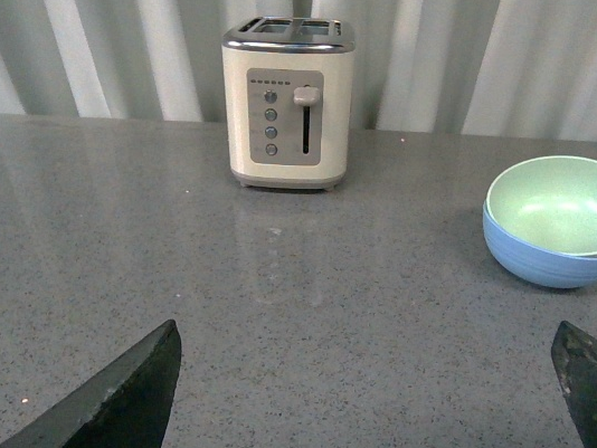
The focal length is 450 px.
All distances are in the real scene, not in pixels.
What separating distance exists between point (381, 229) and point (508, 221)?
13.1cm

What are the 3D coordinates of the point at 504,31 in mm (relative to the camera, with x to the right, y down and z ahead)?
(324, -301, 692)

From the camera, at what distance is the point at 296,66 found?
18.92 inches

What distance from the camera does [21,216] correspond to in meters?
0.520

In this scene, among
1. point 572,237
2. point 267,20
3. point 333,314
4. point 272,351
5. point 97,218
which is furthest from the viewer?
point 267,20

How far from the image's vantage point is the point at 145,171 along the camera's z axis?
0.636 meters

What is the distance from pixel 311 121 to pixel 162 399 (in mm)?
448

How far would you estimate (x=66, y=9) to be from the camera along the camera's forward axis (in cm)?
74.1

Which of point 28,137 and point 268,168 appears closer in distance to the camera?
point 268,168

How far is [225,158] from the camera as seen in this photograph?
681 mm

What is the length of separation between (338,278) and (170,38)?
0.546 meters

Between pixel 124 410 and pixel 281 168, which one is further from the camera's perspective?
pixel 281 168

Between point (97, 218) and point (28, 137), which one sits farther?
point (28, 137)

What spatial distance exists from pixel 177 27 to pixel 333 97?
0.387 m

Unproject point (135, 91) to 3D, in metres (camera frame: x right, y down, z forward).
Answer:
(-0.297, -0.243, 0.842)

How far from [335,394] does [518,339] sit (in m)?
0.160

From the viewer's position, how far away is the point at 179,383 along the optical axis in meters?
0.309

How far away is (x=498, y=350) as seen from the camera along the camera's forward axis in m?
0.335

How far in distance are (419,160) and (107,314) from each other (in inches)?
19.53

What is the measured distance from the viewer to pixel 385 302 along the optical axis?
0.386 m

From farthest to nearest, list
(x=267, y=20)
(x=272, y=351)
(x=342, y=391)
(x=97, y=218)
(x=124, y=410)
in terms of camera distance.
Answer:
(x=267, y=20)
(x=97, y=218)
(x=272, y=351)
(x=342, y=391)
(x=124, y=410)

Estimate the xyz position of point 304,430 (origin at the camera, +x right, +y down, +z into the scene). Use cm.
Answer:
(0.4, 13.1, 27.6)

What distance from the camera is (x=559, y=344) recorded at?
0.095 meters
